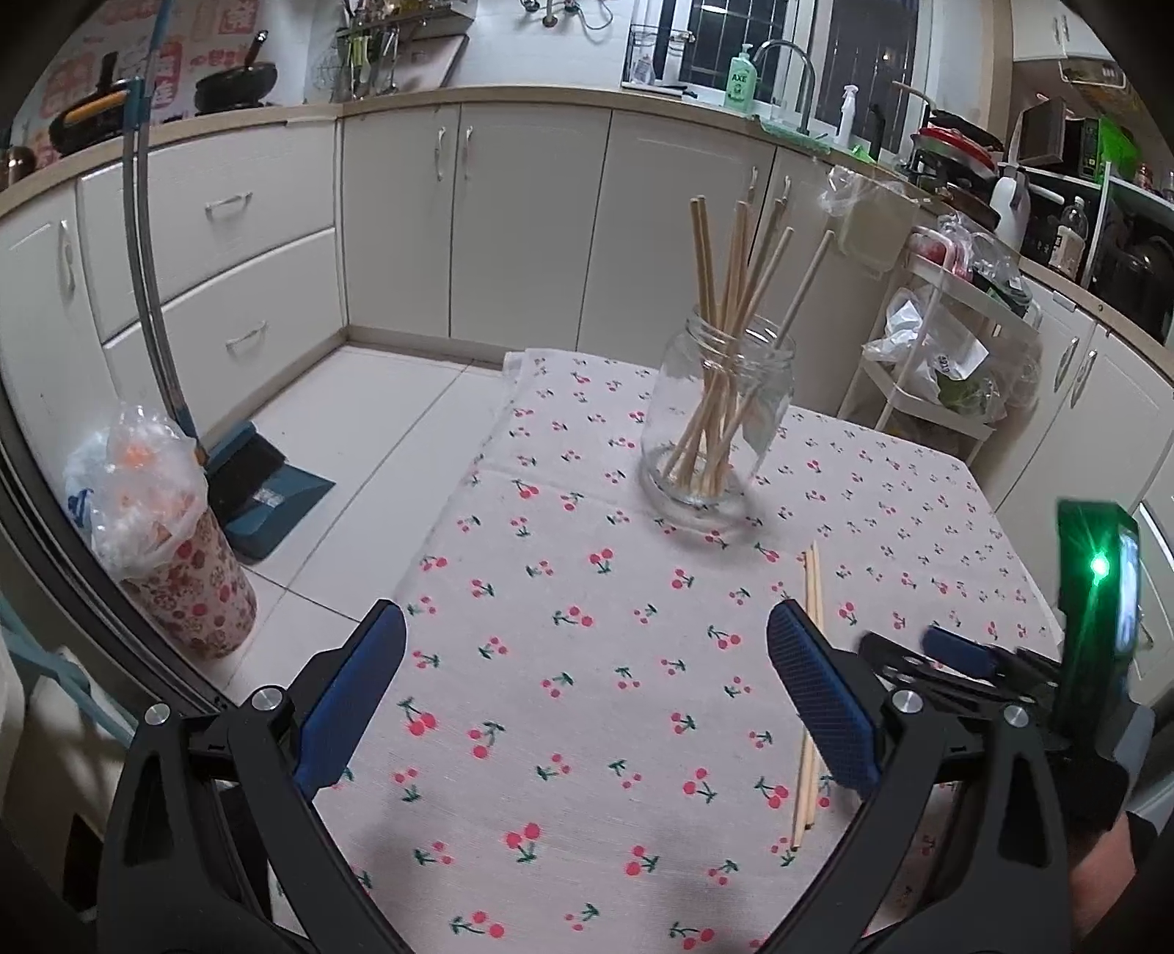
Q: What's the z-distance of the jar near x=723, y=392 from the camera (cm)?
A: Its depth is about 24.5 centimeters.
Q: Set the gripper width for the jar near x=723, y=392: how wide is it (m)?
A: 0.081 meters, roughly.
